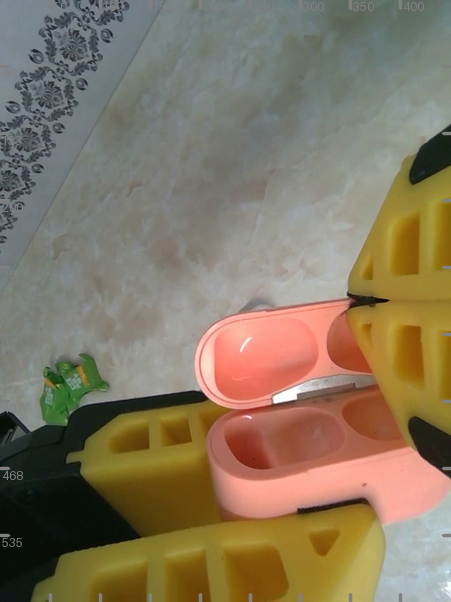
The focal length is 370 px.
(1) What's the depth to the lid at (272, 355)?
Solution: It's 90 millimeters away.
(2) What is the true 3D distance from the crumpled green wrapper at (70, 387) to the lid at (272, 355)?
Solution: 450 millimeters or so.
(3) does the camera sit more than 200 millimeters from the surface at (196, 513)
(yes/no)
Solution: No.
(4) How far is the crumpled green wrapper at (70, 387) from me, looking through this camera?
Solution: Depth: 473 millimeters.
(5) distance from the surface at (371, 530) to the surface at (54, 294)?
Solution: 534 millimeters
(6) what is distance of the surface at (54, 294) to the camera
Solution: I'd estimate 524 millimeters.
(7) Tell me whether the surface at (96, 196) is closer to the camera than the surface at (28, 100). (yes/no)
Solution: No.
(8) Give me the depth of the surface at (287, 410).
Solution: 85 millimeters.
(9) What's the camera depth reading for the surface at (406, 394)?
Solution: That's 64 millimeters.
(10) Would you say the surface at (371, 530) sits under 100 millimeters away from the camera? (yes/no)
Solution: Yes.
